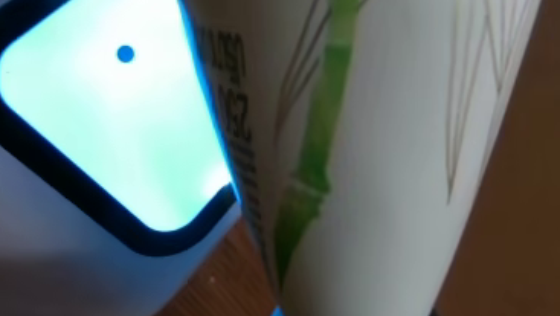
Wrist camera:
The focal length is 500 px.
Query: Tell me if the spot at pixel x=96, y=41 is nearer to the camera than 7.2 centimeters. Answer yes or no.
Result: no
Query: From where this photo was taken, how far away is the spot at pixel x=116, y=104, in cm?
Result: It's 11.9 centimeters away.
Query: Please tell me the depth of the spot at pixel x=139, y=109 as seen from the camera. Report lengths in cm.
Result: 12.2 centimeters or so.
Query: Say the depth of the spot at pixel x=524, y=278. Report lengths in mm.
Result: I'd say 298 millimeters.
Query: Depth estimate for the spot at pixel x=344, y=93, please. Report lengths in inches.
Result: The depth is 2.1 inches.
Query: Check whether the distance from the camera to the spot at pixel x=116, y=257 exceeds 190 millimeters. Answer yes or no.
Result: no
